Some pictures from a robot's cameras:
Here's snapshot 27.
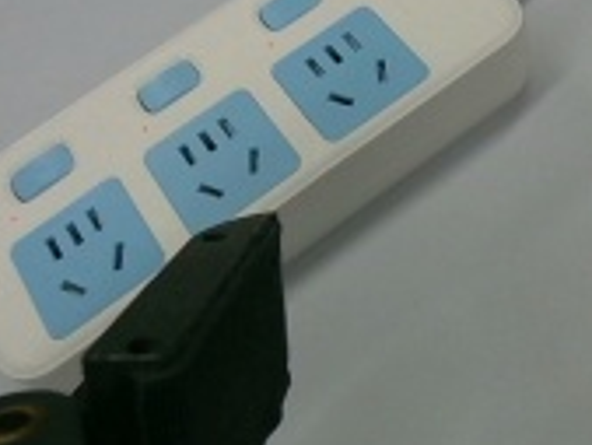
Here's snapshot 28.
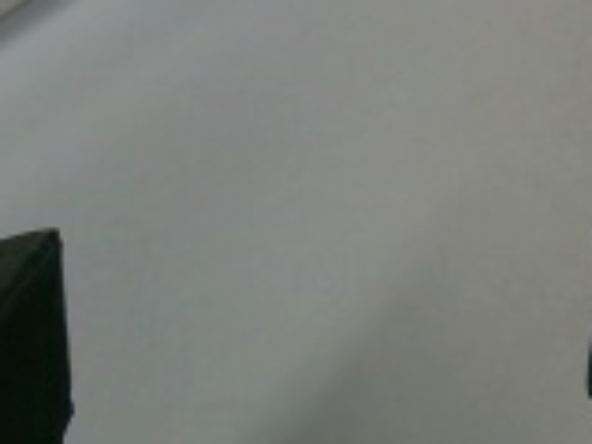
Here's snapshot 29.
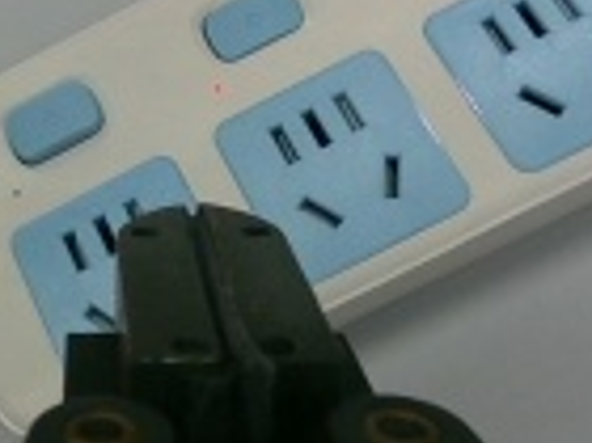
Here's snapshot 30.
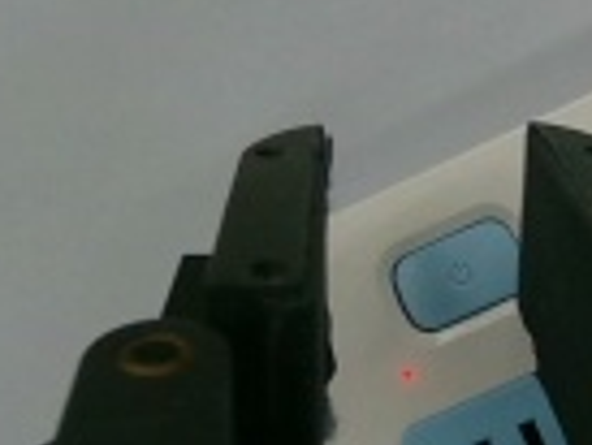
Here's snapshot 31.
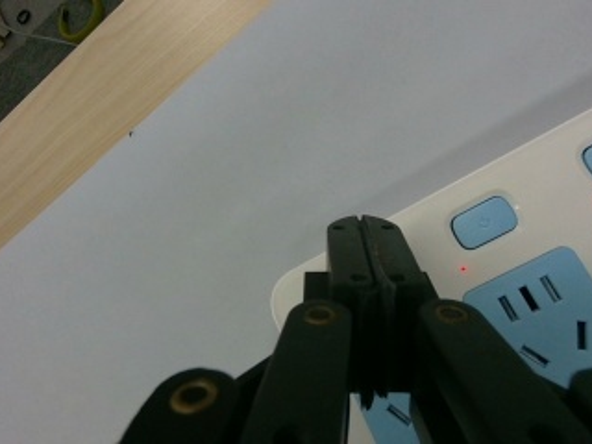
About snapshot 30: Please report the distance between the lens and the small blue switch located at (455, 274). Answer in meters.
around 0.130 m
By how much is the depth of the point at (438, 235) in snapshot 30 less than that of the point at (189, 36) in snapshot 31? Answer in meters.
0.107 m
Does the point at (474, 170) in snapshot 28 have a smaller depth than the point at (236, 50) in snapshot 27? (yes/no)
yes
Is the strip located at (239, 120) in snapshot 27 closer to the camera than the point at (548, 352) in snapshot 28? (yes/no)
no
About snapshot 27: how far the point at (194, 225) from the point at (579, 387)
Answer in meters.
around 0.108 m
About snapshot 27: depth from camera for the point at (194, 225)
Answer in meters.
around 0.206 m
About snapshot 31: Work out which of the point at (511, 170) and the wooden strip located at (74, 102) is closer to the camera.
the point at (511, 170)
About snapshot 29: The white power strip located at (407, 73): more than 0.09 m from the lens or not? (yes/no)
yes
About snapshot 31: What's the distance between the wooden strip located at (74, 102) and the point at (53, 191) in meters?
around 0.058 m
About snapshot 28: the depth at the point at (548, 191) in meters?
around 0.177 m
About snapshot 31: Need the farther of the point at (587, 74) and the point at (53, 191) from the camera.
the point at (53, 191)
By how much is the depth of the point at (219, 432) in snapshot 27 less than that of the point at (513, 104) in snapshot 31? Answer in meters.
0.067 m
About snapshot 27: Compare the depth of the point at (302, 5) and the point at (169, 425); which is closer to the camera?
the point at (169, 425)
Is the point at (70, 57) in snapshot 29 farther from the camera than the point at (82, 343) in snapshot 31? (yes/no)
no
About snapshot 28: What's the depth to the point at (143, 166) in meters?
around 0.188 m
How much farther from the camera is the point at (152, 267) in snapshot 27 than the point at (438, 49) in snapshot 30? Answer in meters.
0.038 m
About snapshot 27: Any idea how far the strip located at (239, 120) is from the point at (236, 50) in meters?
around 0.025 m
